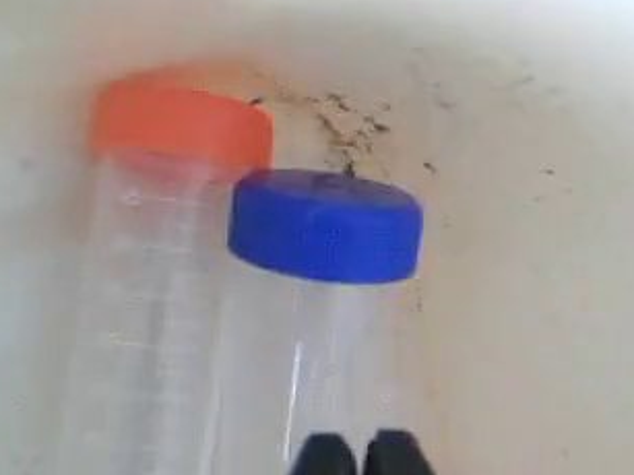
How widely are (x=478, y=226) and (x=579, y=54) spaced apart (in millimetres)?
51

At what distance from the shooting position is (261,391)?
0.22 metres

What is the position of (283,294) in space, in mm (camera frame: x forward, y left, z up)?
(221, 7, -12)

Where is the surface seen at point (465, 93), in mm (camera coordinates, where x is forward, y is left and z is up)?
(177, -26, 25)

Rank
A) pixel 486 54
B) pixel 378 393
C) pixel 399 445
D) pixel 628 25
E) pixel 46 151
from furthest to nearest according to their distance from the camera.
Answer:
pixel 378 393 > pixel 46 151 > pixel 486 54 > pixel 628 25 > pixel 399 445

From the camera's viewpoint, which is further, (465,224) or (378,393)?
(378,393)

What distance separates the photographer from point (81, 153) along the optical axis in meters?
0.20

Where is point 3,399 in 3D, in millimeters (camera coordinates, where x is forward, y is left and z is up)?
(193, 58, -30)

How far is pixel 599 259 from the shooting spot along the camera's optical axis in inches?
6.75

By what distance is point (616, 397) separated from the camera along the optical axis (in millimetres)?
177

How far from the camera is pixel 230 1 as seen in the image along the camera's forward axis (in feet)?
0.56

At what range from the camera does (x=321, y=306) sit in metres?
0.23

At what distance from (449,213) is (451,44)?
0.146 feet

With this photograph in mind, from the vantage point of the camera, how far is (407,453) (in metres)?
0.11

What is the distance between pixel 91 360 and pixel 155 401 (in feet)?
0.05

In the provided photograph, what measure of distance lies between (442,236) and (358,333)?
0.04 metres

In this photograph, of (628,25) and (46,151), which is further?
(46,151)

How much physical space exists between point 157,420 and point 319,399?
0.120ft

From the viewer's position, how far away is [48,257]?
198 millimetres

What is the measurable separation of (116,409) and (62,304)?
2.4 cm

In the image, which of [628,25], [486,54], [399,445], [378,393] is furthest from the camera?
[378,393]

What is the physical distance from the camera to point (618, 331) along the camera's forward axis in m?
0.17

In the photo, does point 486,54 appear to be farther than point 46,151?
No
